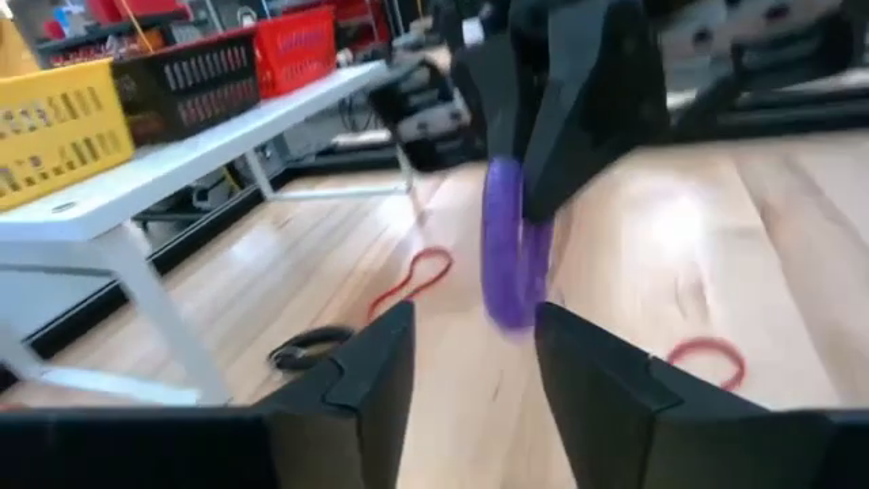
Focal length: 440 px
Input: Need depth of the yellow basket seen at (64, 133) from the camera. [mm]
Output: About 244 mm
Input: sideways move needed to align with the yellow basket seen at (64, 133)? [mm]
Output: Left by 220 mm
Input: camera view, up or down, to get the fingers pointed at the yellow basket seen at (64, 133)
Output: Up
